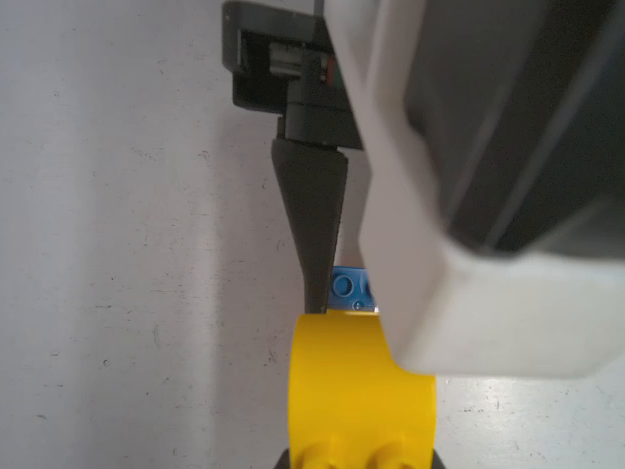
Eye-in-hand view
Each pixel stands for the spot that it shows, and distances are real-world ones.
A straight line from the point at column 425, row 402 to the point at column 90, row 460 would be 21.0 centimeters long.
The point at column 177, row 222 and the point at column 172, row 310 sit about 4.6 centimeters from each other.
Along the camera's viewing axis, the point at column 177, row 222 is 19.5 centimeters out.
Checking the point at column 90, row 460 against the point at column 425, row 402, the farther from the camera turns out to be the point at column 90, row 460.
Depth comparison of the point at column 0, row 36 and the point at column 494, row 406: the farther is the point at column 0, row 36.
